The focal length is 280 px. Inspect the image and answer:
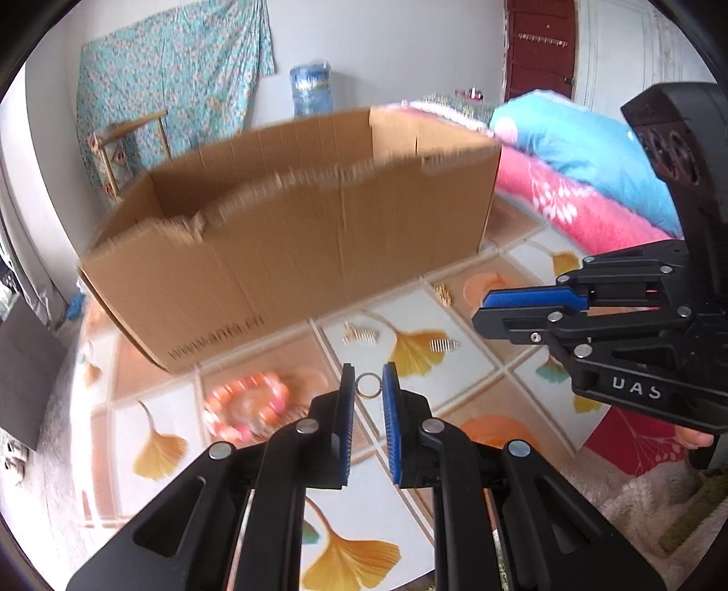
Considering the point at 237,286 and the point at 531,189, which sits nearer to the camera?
the point at 237,286

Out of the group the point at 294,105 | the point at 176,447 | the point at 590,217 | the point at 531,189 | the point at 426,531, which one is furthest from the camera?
the point at 294,105

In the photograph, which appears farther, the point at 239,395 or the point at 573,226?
the point at 573,226

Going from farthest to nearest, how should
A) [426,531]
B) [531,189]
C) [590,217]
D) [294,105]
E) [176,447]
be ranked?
[294,105] → [531,189] → [590,217] → [176,447] → [426,531]

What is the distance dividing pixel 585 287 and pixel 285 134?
337 mm

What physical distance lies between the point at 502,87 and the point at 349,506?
3.284 meters

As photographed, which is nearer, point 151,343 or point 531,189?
point 151,343

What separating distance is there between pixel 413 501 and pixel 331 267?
148 mm

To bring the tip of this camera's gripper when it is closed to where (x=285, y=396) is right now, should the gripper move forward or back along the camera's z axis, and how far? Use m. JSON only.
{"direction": "forward", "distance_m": 0.031}

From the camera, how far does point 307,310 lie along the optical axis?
197mm

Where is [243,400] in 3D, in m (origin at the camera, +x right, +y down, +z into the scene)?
(-0.078, 0.060, 0.161)

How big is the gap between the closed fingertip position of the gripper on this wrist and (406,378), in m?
0.049

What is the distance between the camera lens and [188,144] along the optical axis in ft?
4.182

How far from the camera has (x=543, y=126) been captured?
339 millimetres

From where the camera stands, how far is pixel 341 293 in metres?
0.201

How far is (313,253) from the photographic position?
0.543 feet

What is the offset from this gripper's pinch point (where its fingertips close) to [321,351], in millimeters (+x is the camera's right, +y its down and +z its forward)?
(-29, -4, 56)

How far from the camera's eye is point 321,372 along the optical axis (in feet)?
0.575

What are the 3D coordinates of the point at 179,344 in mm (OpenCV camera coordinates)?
(-125, 26, 160)

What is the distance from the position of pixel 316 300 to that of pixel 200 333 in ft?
0.277

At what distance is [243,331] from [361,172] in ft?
0.420

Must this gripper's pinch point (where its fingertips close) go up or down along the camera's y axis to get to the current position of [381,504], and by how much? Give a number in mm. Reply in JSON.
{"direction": "down", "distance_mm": 67}

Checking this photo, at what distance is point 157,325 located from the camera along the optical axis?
0.463 feet

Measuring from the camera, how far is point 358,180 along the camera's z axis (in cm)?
14.4

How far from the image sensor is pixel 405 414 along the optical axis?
0.085 meters

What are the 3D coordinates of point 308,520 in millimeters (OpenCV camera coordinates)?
(-29, 111, 111)

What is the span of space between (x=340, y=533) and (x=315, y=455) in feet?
0.268
